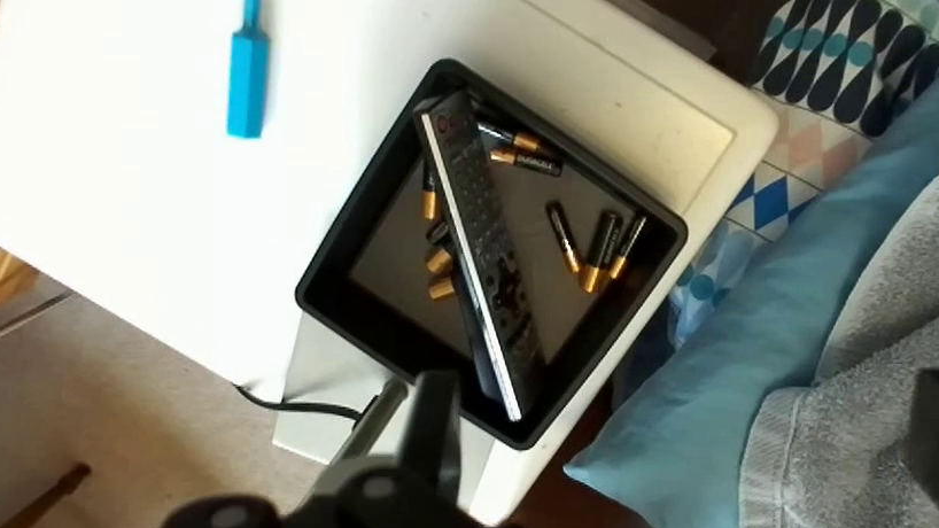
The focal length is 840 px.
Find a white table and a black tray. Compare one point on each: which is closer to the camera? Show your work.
White table: at (125, 147), depth ≈ 55.9 cm
Black tray: at (365, 217), depth ≈ 50.7 cm
Comparison: 50.7 < 55.9
Answer: black tray
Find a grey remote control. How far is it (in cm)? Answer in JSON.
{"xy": [486, 239], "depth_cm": 46.9}
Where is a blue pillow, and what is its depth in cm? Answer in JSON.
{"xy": [721, 366], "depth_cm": 49.5}
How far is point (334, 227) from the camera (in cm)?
48.5
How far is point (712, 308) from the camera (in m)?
0.55
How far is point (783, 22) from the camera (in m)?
0.60
